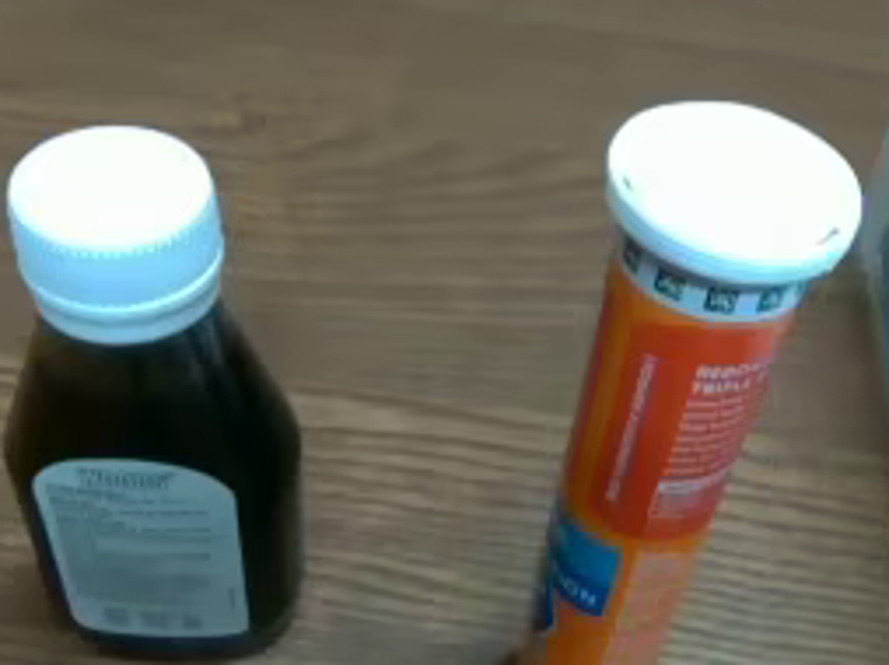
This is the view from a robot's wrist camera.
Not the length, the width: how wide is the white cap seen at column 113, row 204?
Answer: approx. 29 millimetres
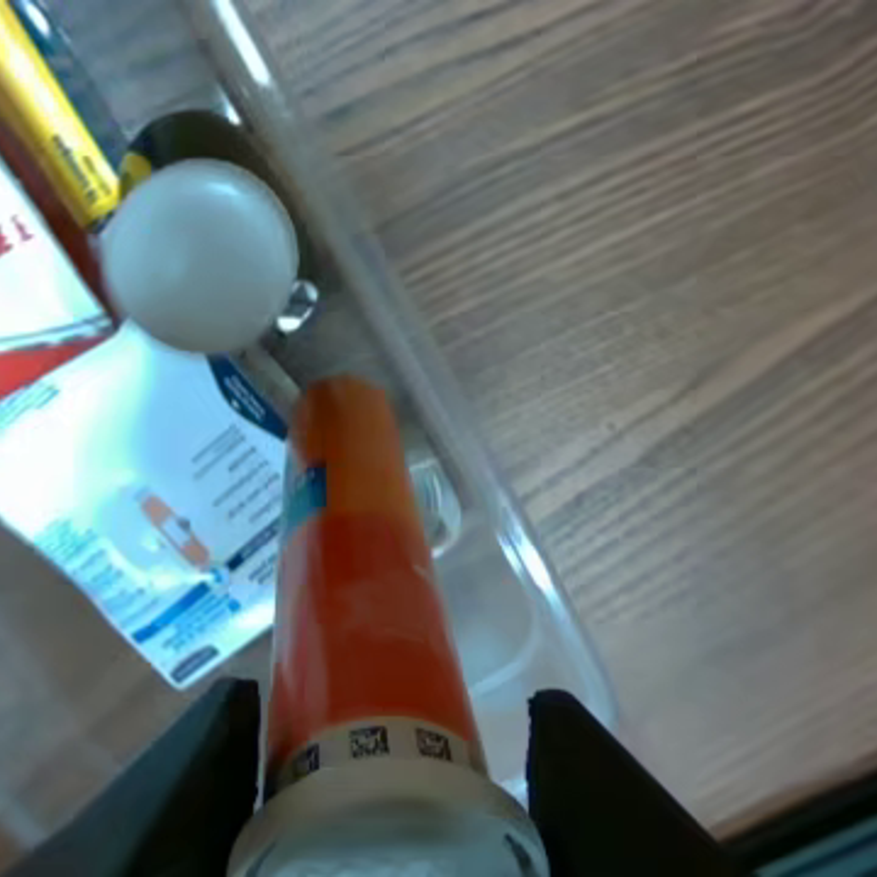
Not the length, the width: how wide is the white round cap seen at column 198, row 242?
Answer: approx. 28 millimetres
